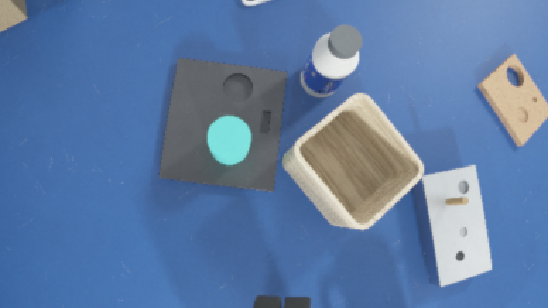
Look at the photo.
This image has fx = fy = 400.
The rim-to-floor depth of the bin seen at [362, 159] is 84mm.
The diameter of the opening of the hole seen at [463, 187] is 17mm.
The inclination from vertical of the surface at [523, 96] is 90°.
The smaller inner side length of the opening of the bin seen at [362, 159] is 84mm.
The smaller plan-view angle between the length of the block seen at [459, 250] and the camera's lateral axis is 80°.
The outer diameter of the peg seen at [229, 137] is 42mm.
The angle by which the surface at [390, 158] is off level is 90°.
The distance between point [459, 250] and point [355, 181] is 150mm.
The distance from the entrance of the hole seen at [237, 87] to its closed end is 8mm.
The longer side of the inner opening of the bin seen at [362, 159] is 94mm.
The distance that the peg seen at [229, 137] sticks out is 48mm.
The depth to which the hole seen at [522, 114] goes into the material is 4mm.
